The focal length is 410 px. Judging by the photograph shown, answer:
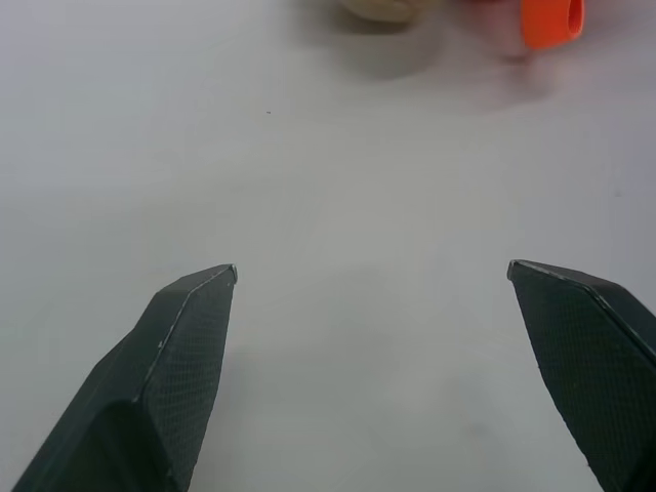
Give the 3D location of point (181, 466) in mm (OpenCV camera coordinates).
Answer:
(-24, 36, 65)

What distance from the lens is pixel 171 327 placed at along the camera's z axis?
6.6 centimetres

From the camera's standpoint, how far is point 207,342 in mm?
80

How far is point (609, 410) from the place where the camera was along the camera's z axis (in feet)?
0.216

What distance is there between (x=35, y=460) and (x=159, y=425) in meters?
0.015

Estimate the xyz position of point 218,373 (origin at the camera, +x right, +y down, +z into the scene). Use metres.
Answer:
(-0.023, 0.027, 0.086)

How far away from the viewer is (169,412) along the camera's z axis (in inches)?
2.45

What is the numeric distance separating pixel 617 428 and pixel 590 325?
0.055 feet

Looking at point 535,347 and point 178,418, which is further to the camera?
point 535,347

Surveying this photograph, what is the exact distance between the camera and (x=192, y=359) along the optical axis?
0.234 feet

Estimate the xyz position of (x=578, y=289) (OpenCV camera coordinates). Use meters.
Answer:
(0.046, 0.008, 0.074)

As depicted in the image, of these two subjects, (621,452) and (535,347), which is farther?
(535,347)

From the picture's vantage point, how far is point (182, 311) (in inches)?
2.74

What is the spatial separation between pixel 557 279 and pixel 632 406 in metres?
0.027

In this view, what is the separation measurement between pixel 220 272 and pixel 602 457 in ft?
0.267

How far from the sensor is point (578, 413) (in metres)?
0.075

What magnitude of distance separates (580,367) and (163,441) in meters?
0.073

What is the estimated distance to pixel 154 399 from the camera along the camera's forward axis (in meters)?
0.059

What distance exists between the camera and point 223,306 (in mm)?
93

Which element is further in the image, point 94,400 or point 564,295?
point 564,295
